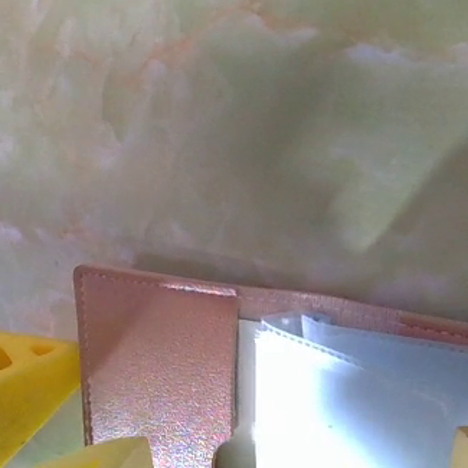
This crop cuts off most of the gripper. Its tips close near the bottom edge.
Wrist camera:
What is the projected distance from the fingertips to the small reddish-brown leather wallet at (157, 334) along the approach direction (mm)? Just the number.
66
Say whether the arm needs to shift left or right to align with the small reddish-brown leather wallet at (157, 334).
left
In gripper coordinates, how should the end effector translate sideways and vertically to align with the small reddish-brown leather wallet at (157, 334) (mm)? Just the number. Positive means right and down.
-40, 21
